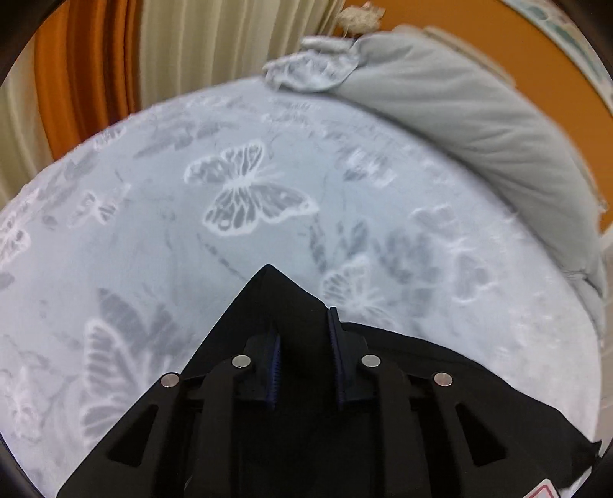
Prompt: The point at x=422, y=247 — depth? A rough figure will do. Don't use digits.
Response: two hundred thirty-six millimetres

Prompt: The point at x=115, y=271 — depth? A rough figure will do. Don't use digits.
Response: one hundred thirty-three millimetres

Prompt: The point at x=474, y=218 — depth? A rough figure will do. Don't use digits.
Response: three hundred twenty-two millimetres

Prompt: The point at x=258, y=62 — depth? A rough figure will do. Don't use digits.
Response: nine hundred sixty-six millimetres

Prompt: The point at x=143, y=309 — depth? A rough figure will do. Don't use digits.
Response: one hundred twenty-eight millimetres

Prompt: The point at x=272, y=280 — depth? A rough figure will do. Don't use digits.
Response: one hundred fifty-two millimetres

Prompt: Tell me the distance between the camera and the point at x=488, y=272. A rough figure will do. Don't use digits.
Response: two hundred fifty-six millimetres

